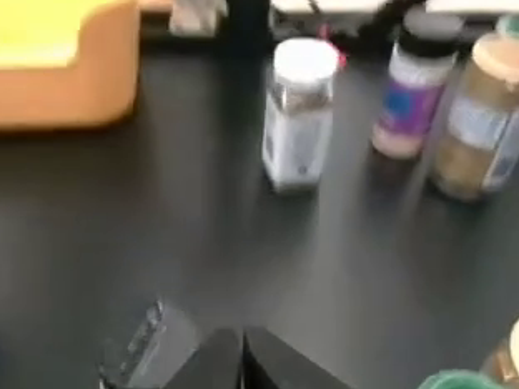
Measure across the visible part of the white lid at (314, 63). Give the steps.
Physical size: about 4.6 cm
Edges: (273, 63), (338, 63)
Apparent size = 338 - 273 = 65 px
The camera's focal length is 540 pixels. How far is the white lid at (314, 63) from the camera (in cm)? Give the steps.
Distance = focal length * physical size / apparent size = 540 * 4.6 / 65 = 38.2 cm
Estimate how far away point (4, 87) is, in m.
0.469
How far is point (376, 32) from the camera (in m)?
0.587
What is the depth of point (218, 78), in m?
0.567
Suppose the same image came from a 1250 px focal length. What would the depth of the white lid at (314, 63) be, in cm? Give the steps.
Distance = focal length * physical size / apparent size = 1250 * 4.6 / 65 = 88.5 cm
